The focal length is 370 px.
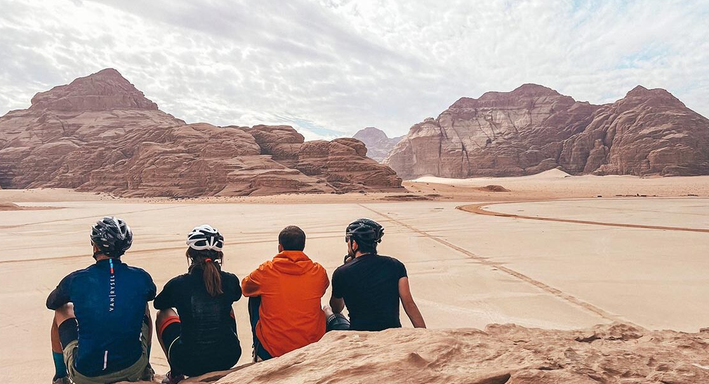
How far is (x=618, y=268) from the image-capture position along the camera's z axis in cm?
666

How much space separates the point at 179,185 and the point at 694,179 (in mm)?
84578

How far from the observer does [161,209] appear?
26000 millimetres

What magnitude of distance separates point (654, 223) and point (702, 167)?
89331 millimetres

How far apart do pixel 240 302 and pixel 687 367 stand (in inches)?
181

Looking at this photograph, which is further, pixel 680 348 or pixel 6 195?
pixel 6 195

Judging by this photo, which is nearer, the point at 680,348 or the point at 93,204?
the point at 680,348

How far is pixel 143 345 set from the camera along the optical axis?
2607 mm

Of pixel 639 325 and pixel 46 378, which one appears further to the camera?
pixel 639 325

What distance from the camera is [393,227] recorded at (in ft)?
43.9

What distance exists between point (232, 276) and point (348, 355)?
4.01 feet

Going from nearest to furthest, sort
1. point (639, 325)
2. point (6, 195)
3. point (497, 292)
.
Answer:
point (639, 325) → point (497, 292) → point (6, 195)

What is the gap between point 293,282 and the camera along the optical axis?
279cm

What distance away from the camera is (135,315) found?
2.49 meters

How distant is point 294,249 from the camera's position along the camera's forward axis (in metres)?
2.92

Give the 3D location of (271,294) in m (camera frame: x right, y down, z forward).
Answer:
(-0.62, 0.76, 2.79)

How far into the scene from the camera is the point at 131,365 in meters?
2.44

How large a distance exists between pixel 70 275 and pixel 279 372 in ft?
5.13

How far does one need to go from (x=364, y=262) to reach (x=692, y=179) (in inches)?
3454

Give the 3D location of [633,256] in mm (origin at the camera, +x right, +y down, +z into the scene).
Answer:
(5679, 1310, 7661)

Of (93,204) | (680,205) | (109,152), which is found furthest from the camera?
(109,152)

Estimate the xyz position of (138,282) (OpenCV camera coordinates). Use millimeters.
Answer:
(-1468, 616, 2522)

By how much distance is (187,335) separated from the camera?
8.52 feet
